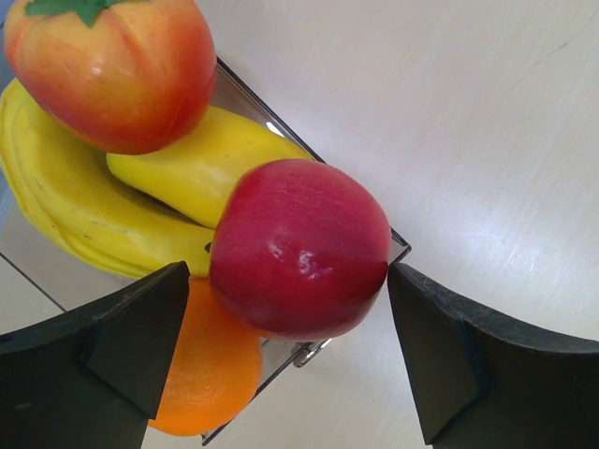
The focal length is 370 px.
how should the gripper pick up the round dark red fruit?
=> grip both sides gently and evenly
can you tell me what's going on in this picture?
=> a gripper with two dark fingers is over a round red fruit, with bananas, an orange and a red-orange fruit with a green top in a clear container on a pale surface.
Distance from camera to the red apple at (299, 245): does it exceed 100mm?
=> yep
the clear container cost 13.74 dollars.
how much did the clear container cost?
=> the clear container cost 13.74 dollars.
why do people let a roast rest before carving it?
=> resting helps the meat hold on to its juices when it's cut.
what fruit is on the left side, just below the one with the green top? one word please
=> banana
